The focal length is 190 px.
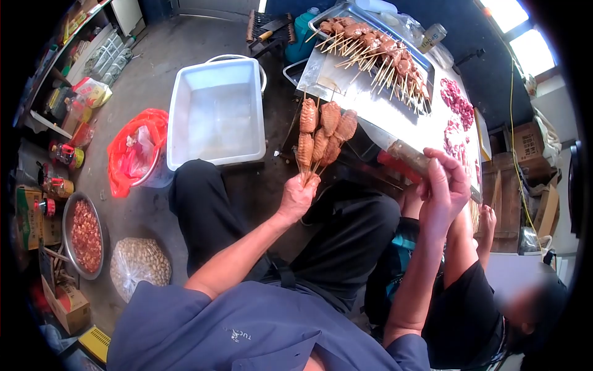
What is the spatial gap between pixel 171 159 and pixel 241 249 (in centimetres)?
31.7

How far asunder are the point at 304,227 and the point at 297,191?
468 millimetres

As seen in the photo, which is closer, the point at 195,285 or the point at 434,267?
the point at 434,267

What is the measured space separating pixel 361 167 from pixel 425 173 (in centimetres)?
68.2

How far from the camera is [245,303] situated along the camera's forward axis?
0.811ft

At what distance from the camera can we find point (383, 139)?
0.30m

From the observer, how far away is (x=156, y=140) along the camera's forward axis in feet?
1.63

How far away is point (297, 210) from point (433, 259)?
0.27 m

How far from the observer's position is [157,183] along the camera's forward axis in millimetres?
609

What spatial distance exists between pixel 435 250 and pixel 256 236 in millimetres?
315

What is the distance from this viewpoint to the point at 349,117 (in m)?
0.37

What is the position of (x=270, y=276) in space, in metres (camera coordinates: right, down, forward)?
(-0.057, 0.198, 0.405)

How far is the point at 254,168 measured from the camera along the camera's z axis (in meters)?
0.81

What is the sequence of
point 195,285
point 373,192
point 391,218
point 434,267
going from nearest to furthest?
1. point 434,267
2. point 195,285
3. point 391,218
4. point 373,192

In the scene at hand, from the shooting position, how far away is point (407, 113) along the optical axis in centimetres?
41.2

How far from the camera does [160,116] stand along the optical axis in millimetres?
536

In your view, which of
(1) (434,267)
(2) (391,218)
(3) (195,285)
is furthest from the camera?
(2) (391,218)

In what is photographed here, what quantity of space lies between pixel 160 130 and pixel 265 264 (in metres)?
0.56

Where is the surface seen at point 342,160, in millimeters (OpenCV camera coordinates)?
(231, -147, 897)

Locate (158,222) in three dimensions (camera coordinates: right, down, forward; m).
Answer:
(-0.609, 0.144, 0.674)

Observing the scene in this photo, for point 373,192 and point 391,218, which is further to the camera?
point 373,192

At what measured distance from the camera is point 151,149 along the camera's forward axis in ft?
1.61
